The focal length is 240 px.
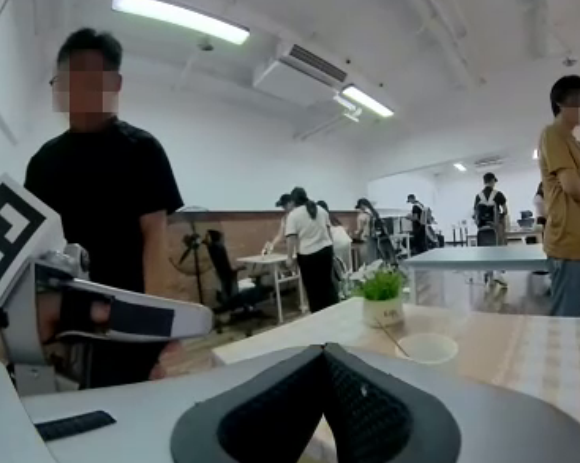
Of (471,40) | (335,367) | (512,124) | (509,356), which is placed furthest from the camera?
(512,124)

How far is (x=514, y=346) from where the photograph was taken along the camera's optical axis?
0.336 m

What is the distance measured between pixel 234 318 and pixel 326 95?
9.647 ft

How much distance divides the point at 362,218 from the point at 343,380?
3976mm

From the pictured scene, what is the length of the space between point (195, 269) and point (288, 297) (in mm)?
1262

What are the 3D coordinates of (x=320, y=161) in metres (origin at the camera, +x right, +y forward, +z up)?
(0.508, 3.993, 1.210)

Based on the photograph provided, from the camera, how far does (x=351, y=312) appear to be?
2.404 ft

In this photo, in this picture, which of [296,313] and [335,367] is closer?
[335,367]

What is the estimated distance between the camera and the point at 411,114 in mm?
3645

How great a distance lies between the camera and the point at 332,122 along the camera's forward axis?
3.366m

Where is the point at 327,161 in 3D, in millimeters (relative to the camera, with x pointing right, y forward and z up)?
(664, 4099, 1248)

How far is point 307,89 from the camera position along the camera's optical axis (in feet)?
8.206

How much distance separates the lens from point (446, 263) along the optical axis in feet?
4.159

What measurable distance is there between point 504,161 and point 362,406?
5038mm

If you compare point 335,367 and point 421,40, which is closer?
point 335,367

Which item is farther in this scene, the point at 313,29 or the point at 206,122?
the point at 206,122

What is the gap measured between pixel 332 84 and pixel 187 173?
2.022 meters

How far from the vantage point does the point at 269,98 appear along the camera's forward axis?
3.177 m

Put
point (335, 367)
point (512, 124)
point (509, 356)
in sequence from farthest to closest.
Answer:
point (512, 124)
point (509, 356)
point (335, 367)

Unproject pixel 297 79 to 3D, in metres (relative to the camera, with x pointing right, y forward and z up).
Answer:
(0.054, 2.314, 1.643)

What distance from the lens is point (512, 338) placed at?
36.2cm

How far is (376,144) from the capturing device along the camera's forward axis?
4260mm

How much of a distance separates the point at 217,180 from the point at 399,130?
328.7cm
